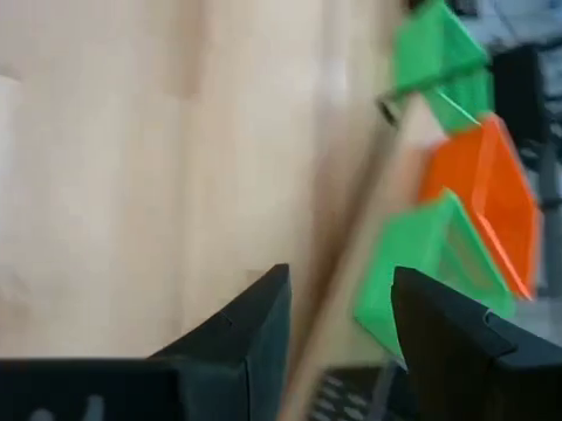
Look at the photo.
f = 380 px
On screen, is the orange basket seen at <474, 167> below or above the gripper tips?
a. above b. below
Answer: a
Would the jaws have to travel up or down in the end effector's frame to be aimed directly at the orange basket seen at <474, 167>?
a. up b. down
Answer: b
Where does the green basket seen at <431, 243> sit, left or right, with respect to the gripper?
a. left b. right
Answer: b
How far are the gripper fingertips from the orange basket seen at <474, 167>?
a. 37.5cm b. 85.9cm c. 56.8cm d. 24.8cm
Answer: d
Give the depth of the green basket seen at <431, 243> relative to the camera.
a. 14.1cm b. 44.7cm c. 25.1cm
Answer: c
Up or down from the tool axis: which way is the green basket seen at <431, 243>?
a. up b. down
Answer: b
